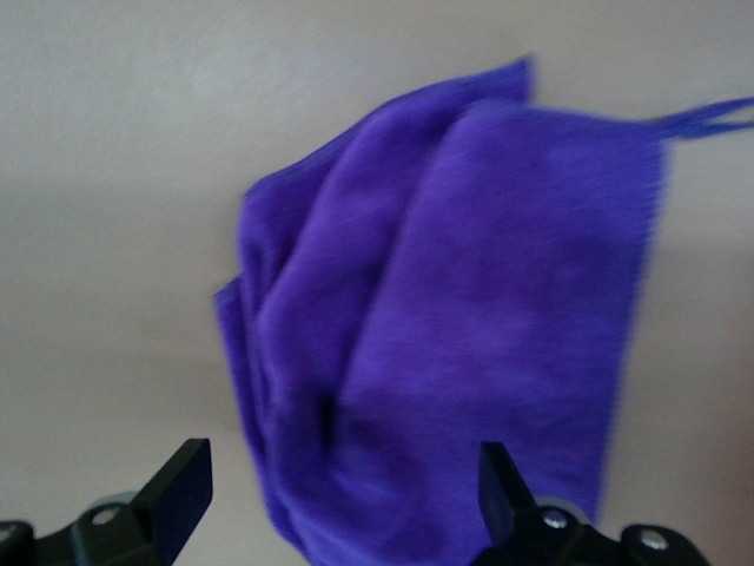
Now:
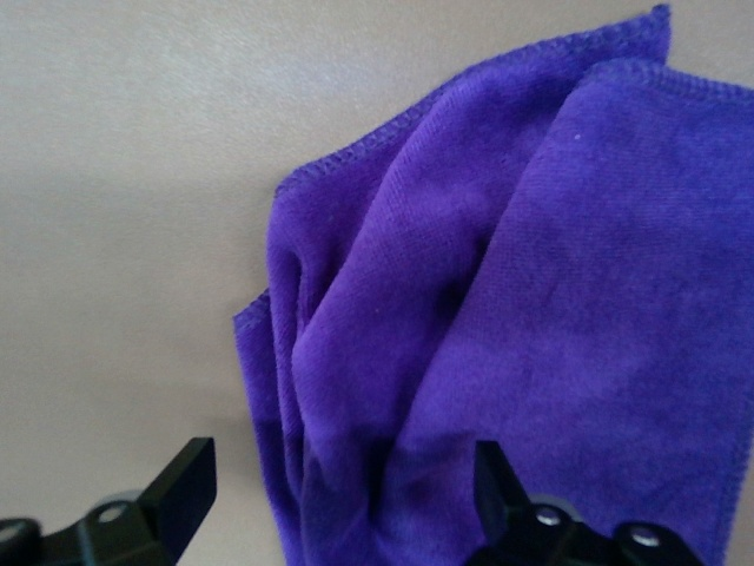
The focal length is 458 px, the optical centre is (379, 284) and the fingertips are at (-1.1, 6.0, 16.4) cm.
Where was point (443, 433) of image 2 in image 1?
[377, 380]
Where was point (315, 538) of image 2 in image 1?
[283, 471]
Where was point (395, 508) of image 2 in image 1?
[344, 442]
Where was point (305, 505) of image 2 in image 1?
[275, 446]
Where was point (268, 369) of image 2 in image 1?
[240, 336]
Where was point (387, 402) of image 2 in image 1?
[332, 358]
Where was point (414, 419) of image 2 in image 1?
[354, 370]
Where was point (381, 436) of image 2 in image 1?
[329, 384]
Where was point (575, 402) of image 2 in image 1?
[478, 356]
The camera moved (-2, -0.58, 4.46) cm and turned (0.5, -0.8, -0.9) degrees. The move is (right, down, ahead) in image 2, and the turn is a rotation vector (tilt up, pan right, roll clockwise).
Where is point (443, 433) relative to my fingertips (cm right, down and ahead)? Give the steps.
Same point in image 1: (377, 380)
Lens distortion: small
Without the rotation = (377, 380) rotated by (-0.5, 0.8, 0.9) degrees = (382, 384)
Disparity in x = 382 − 443 = -61 px
Pixels from centre = 382 − 379 = 3 px
Depth = (focal length × move right − pixels from centre × move ahead) ÷ disparity = (458 × (-2) − 3 × 4.46) ÷ (-61) = (-916 − 13.38) ÷ (-61) = -929.38 ÷ (-61) = 15.2 cm
Right of the camera = (x − centre x) × depth ÷ focal length = (443 − 379) × 15.2 ÷ 458 = 2.1 cm
Down from the camera = (y − centre y) × depth ÷ focal length = (433 − 284) × 15.2 ÷ 458 = 4.9 cm
Offset = (right, down, depth) − fingertips = (2.1, 4.9, 15.2) − (-1.1, 6.0, 16.4) = (3.2, -1.1, -1.2) cm
If I closed now, would that point be between the fingertips? maybe
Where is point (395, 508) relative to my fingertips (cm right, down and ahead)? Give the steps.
Same point in image 1: (344, 442)
Lens distortion: small
Without the rotation = (344, 442) rotated by (-0.5, 0.8, 0.9) degrees = (348, 446)
Disparity in y = 446 − 508 = -62 px
Pixels from centre = 446 − 284 = 162 px
Depth = (focal length × move down − pixels from centre × move ahead) ÷ disparity = (458 × (-0.58) − 162 × 4.46) ÷ (-62) = (-265.64 − 722.52) ÷ (-62) = -988.16 ÷ (-62) = 15.9 cm
Right of the camera = (x − centre x) × depth ÷ focal length = (395 − 379) × 15.9 ÷ 458 = 0.6 cm
Down from the camera = (y − centre y) × depth ÷ focal length = (508 − 284) × 15.9 ÷ 458 = 7.8 cm
Offset = (right, down, depth) − fingertips = (0.6, 7.8, 15.9) − (-1.1, 6.0, 16.4) = (1.7, 1.8, -0.5) cm
If I closed now, would that point be between the fingertips? no
